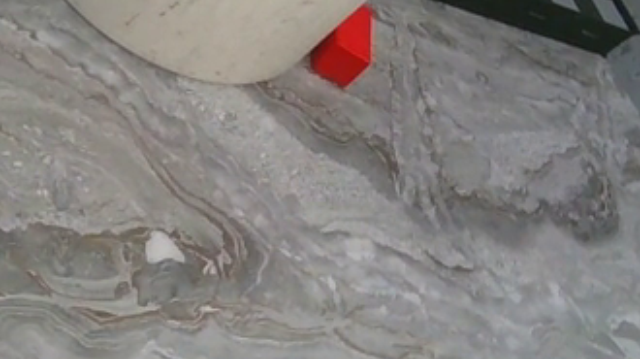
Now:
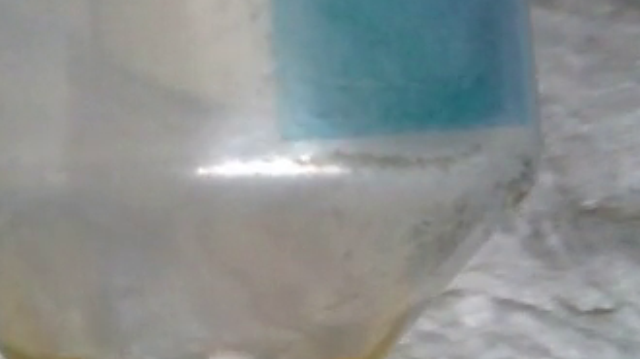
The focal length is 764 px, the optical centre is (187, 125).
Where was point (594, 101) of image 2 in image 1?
[477, 120]
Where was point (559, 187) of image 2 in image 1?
[439, 175]
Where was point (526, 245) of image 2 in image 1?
[407, 211]
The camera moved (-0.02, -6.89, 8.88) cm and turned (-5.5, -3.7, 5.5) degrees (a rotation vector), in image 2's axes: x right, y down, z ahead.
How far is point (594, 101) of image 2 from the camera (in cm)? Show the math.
Match in image 1: (477, 120)
Lens distortion: small
With the camera's turn undone = (477, 120) rotated by (5.5, 3.7, -5.5) degrees = (532, 14)
Disparity in y = 14 - 101 = -87 px
Pixels from centre = 14 - 125 = -111 px
Depth = (focal length * move down - pixels from centre * move ahead) / disparity = (764 * (-6.89) - (-111) * 8.88) / (-87) = (-5263.96 - (-985.68)) / (-87) = -4278.28 / (-87) = 49.2 cm
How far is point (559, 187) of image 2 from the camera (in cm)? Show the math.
Match in image 1: (439, 175)
Lens distortion: small
With the camera's turn undone = (439, 175) rotated by (5.5, 3.7, -5.5) degrees = (495, 75)
Disparity in y = 75 - 187 = -112 px
Pixels from centre = 75 - 125 = -50 px
Depth = (focal length * move down - pixels from centre * move ahead) / disparity = (764 * (-6.89) - (-50) * 8.88) / (-112) = (-5263.96 - (-444)) / (-112) = -4819.96 / (-112) = 43.0 cm
